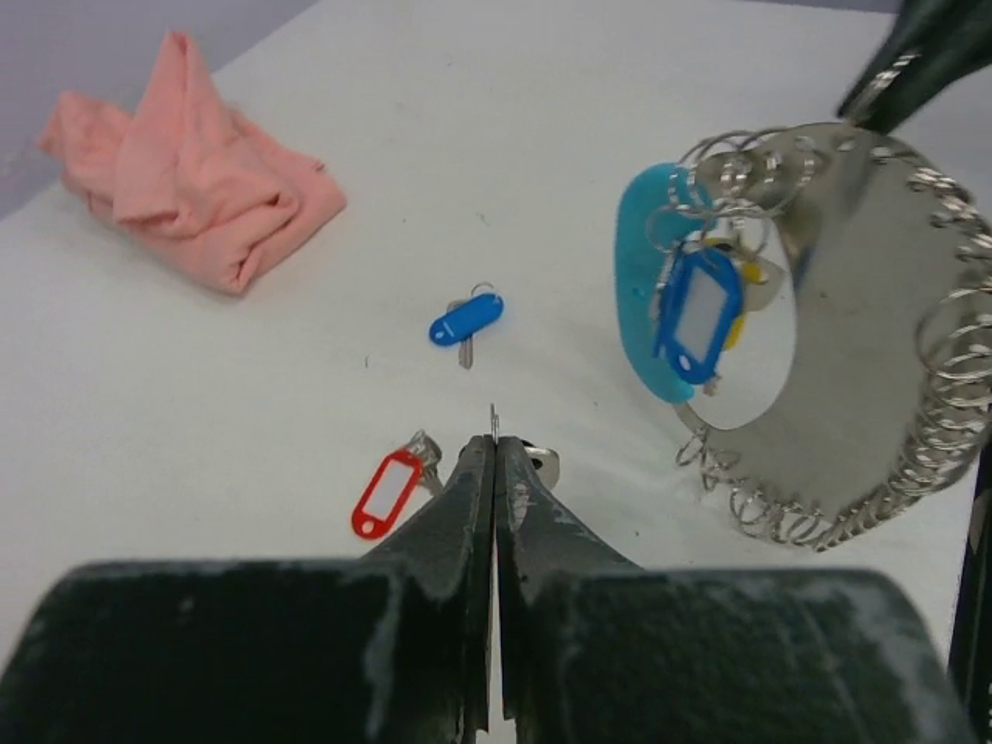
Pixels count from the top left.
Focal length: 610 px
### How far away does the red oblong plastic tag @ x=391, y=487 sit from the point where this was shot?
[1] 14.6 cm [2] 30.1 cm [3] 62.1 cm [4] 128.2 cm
[2] 30.1 cm

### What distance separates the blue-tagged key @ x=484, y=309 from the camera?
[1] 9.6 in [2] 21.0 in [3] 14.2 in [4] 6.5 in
[3] 14.2 in

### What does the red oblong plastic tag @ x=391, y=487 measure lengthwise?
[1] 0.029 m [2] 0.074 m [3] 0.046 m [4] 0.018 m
[3] 0.046 m

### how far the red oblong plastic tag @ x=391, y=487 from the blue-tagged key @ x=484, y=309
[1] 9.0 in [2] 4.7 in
[2] 4.7 in

